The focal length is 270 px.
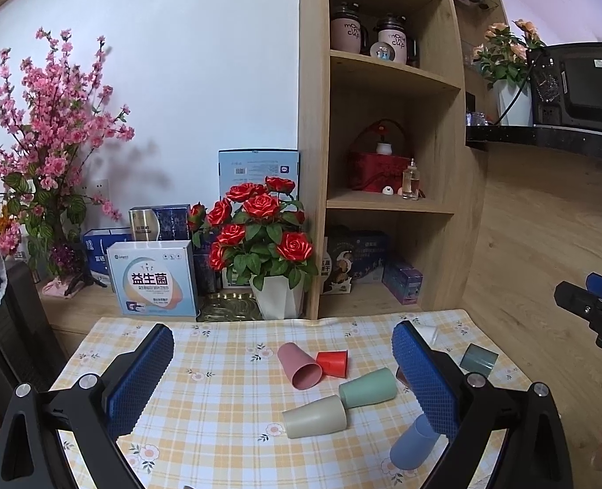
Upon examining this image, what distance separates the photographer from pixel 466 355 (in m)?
0.548

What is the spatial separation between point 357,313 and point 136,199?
93.4 centimetres

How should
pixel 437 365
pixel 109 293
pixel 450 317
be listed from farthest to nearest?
pixel 109 293 > pixel 450 317 > pixel 437 365

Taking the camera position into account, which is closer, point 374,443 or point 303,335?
point 374,443

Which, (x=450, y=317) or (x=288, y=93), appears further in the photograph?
(x=288, y=93)

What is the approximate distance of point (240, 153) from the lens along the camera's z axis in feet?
2.805

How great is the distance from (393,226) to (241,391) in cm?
87.2

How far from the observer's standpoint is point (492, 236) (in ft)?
2.285

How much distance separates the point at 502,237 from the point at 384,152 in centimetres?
48.0

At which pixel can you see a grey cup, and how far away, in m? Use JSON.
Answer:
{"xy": [479, 359], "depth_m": 0.524}

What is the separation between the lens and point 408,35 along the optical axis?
70.4 centimetres

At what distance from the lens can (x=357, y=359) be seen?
2.055ft

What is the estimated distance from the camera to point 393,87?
0.748 meters

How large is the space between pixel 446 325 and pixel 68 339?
127.1 centimetres

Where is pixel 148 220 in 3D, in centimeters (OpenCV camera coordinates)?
(-49.8, -8.0, 78.4)

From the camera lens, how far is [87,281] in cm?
88.1

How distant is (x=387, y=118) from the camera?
941 mm

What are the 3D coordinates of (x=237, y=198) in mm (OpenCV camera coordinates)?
(-151, -110, 631)
